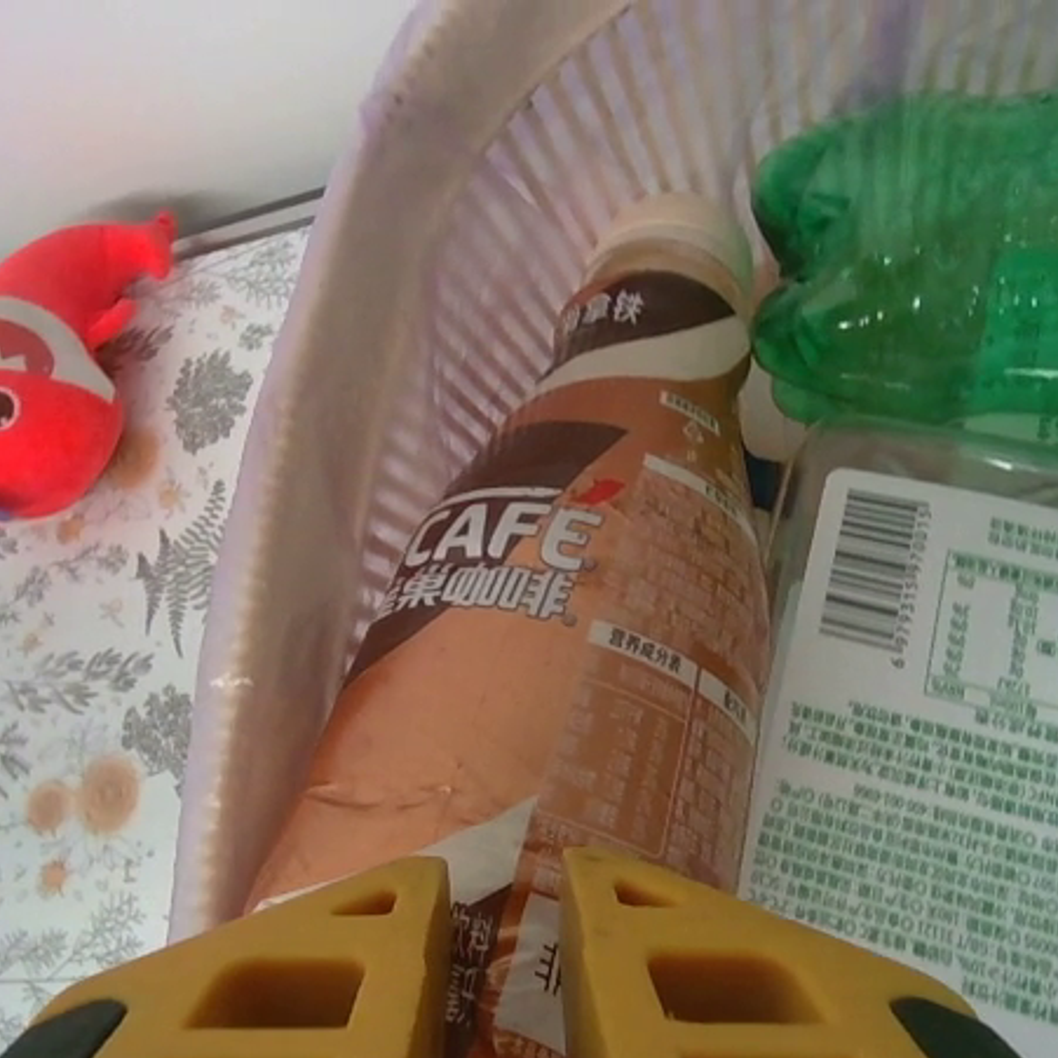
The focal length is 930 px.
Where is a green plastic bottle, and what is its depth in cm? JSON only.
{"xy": [1016, 256], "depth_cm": 15.3}
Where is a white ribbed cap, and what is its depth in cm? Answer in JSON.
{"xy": [676, 216], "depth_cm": 17.2}
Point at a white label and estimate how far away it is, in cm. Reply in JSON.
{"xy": [944, 819], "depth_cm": 13.2}
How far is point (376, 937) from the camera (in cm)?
7.2
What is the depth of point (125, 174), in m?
0.573
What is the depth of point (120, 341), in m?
0.576
